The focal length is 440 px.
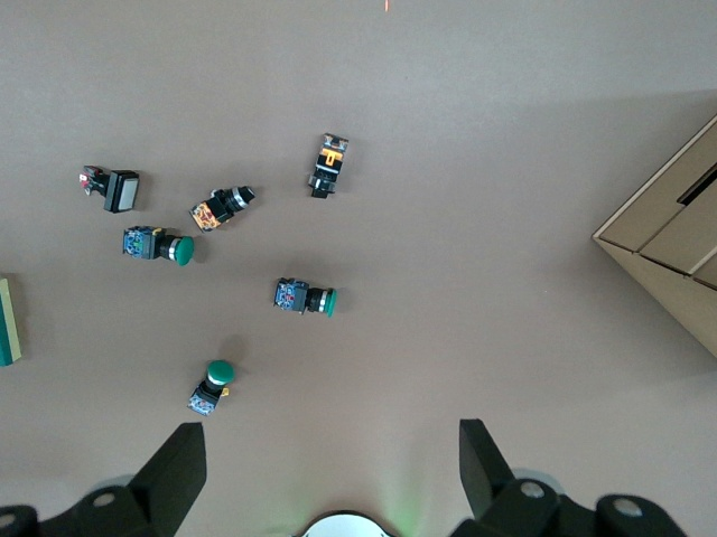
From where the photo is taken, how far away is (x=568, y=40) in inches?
19.60

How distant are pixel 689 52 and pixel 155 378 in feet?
2.651

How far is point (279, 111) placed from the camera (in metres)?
0.517

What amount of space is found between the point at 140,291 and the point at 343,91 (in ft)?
1.231

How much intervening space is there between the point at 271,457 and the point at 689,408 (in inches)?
25.43

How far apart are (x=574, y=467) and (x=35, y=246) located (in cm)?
85.1

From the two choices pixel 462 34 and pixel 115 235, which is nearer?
pixel 462 34

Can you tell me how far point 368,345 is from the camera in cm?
61.5

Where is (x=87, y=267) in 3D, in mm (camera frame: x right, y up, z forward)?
(-364, 3, 573)

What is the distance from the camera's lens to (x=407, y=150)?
53.3cm

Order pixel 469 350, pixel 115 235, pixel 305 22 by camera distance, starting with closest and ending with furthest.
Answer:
pixel 305 22
pixel 115 235
pixel 469 350

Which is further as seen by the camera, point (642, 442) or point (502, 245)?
point (642, 442)

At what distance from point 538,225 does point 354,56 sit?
1.023 feet

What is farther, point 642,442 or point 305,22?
point 642,442

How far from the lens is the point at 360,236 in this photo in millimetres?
566

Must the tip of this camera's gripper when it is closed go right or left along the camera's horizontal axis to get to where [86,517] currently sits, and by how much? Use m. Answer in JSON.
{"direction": "left", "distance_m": 0.051}

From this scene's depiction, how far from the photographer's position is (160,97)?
51.0 cm

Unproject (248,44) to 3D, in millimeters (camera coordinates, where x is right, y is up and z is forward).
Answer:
(-130, 260, 494)

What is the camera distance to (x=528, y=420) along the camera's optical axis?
0.657 m

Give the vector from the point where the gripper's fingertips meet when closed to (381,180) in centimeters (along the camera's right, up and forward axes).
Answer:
(3.6, 17.2, 38.1)

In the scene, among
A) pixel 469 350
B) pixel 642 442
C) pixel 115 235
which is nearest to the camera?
pixel 115 235

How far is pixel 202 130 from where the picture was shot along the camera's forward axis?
20.56 inches

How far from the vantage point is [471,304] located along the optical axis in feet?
1.962

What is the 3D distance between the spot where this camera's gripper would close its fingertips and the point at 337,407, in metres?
0.504

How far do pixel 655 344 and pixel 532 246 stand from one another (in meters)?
0.247

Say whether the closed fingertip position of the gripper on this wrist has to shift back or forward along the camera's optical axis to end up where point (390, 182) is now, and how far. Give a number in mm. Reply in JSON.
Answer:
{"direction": "forward", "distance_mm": 381}

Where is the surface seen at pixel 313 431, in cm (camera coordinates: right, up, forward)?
(-7.3, -24.6, 65.9)
